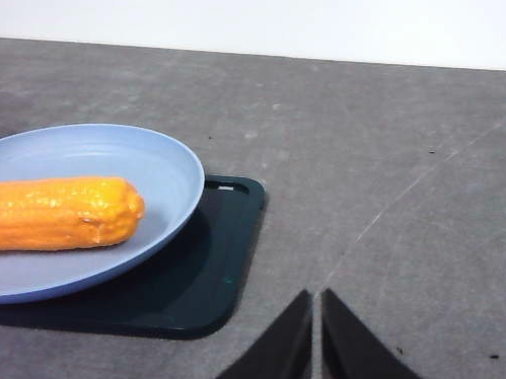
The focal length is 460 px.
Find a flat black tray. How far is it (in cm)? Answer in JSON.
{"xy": [200, 276], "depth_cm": 29.6}
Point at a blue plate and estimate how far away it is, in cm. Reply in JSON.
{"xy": [135, 159], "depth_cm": 39.0}
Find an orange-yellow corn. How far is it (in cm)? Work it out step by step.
Location: (58, 213)
Opposite edges: (60, 179), (64, 248)
Apparent span = sqrt((64 - 60)^2 + (248 - 179)^2) = 69 px
True span: about 4.4 cm
Distance from the camera = focal length * true span / apparent span = 460 * 4.4 / 69 = 29.3 cm
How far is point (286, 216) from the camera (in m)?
0.362
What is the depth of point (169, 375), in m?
0.239
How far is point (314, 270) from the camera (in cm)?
31.1
